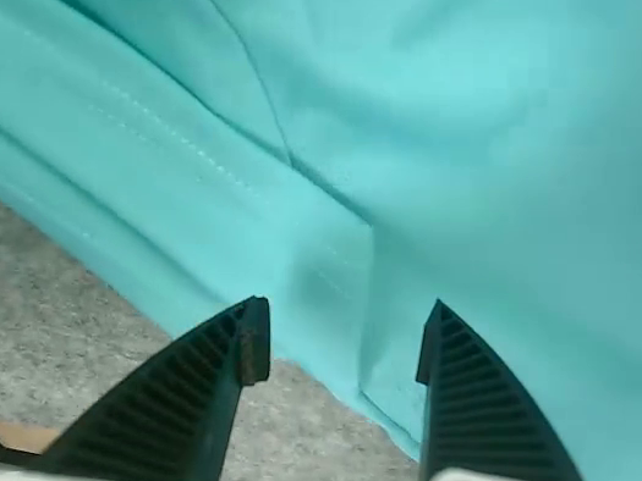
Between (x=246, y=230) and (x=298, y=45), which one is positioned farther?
(x=246, y=230)

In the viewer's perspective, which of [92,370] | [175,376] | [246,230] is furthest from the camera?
[92,370]

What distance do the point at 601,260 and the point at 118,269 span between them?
13.4 centimetres

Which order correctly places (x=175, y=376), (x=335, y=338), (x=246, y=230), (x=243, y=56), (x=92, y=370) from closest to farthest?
(x=175, y=376) → (x=243, y=56) → (x=246, y=230) → (x=335, y=338) → (x=92, y=370)

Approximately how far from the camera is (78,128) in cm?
13.0

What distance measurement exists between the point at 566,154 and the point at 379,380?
9.8 centimetres

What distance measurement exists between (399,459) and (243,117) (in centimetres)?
15.1

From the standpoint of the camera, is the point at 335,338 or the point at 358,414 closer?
the point at 335,338

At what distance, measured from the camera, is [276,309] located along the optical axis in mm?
170

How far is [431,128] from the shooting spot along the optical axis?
0.423ft

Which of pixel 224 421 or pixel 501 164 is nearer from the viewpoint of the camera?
pixel 224 421

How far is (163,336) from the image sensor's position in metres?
0.19

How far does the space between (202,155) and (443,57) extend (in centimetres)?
6.2

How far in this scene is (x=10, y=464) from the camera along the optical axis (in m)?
0.25

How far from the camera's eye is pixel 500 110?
125 millimetres

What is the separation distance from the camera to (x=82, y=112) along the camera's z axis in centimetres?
12.8

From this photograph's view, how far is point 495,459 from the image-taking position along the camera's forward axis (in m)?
0.08

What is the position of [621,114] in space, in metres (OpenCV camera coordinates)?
(0.065, -0.028, 0.121)

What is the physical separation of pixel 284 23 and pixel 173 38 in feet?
0.08

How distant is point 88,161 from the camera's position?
0.442 ft

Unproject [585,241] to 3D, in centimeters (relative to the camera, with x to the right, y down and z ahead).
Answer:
(6.8, 0.0, 14.4)

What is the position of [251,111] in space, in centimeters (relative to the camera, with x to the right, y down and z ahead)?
(-1.7, -3.1, 13.2)

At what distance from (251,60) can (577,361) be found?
13.2cm
